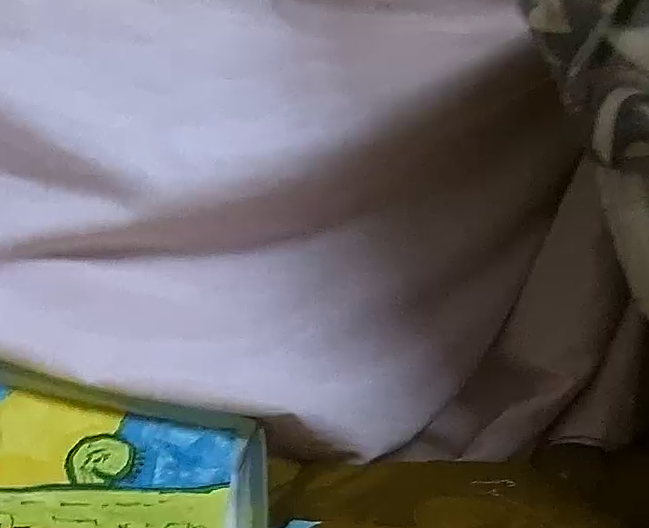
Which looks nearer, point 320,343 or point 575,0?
point 575,0

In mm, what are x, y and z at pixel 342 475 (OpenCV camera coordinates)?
(11, 109, 340)

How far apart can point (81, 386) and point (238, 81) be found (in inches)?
7.55

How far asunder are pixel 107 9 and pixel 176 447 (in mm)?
256

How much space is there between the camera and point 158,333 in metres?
0.35

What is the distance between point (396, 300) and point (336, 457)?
0.10 metres

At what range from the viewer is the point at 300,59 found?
38.5 centimetres

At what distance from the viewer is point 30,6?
0.35m

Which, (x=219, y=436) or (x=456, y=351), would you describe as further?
(x=456, y=351)

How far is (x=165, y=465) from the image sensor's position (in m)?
0.33

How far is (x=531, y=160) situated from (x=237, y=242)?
19.9 cm

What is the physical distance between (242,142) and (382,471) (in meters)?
0.19

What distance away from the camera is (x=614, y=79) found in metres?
0.25

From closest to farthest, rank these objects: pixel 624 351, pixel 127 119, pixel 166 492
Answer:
pixel 166 492 → pixel 127 119 → pixel 624 351

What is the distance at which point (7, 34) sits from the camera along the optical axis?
344 mm

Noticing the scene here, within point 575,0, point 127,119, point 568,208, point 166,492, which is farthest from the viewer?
point 568,208

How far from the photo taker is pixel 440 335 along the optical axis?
0.39m

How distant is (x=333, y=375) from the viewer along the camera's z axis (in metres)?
0.36

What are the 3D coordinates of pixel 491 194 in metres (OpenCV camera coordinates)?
(0.106, -0.047, 0.420)

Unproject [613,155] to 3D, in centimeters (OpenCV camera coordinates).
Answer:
(13.1, -5.3, 28.5)

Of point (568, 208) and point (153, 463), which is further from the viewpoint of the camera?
point (568, 208)

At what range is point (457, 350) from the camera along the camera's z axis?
1.286ft

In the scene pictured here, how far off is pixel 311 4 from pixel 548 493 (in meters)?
0.31
